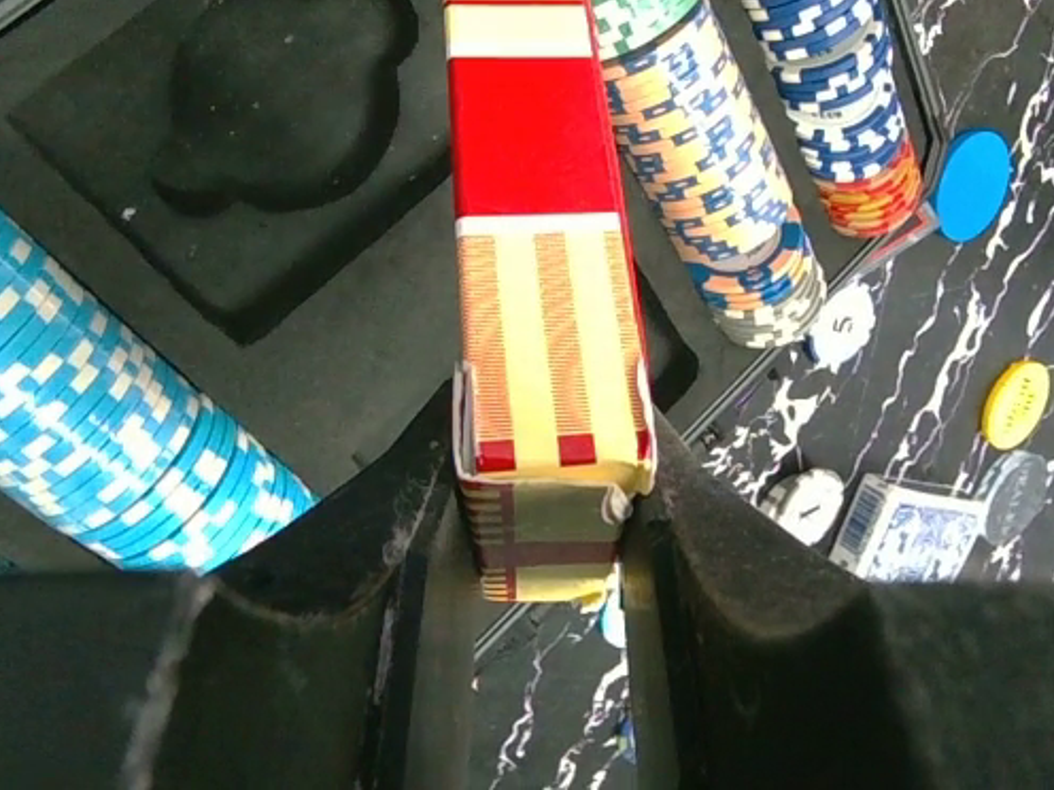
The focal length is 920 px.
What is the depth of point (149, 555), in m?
0.191
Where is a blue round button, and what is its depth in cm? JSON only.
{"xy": [978, 164], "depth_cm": 40.4}
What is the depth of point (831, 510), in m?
0.419
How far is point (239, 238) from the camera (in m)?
0.206
